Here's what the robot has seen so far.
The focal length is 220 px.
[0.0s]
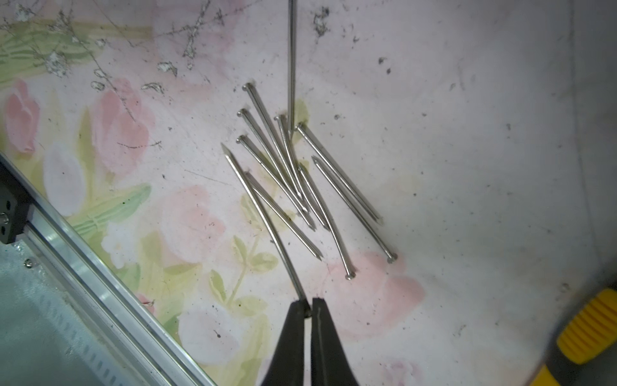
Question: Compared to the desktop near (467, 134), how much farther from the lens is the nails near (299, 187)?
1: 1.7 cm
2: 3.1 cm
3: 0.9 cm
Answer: 2

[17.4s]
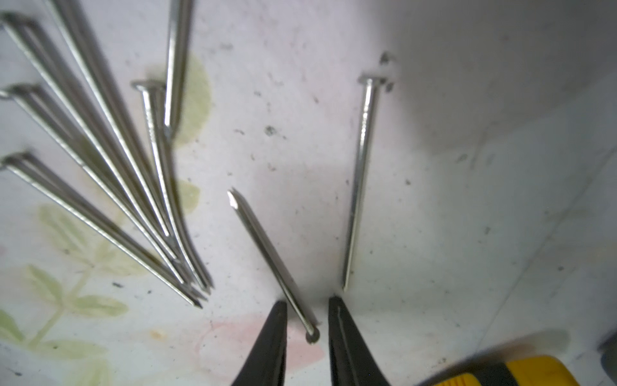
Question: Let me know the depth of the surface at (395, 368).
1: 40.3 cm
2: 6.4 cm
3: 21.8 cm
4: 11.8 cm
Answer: 4

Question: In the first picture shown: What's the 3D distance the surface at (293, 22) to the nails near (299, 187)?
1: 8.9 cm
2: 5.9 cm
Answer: 1

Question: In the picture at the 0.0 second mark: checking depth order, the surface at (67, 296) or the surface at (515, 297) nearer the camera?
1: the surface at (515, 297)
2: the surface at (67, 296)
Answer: 1

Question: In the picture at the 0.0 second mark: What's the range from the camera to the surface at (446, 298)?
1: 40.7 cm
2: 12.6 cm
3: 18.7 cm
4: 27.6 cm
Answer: 2

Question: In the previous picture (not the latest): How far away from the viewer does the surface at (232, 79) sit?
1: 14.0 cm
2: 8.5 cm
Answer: 1

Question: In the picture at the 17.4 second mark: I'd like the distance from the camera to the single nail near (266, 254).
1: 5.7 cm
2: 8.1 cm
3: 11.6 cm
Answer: 2

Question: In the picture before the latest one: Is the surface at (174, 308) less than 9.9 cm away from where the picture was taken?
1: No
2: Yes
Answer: 1

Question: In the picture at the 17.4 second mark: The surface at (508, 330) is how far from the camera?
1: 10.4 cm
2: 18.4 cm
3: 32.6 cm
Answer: 1

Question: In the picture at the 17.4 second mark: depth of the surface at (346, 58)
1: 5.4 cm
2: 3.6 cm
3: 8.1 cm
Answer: 1

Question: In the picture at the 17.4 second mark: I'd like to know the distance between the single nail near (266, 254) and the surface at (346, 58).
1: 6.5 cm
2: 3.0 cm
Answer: 1

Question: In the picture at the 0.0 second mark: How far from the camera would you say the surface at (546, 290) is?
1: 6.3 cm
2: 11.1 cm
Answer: 2

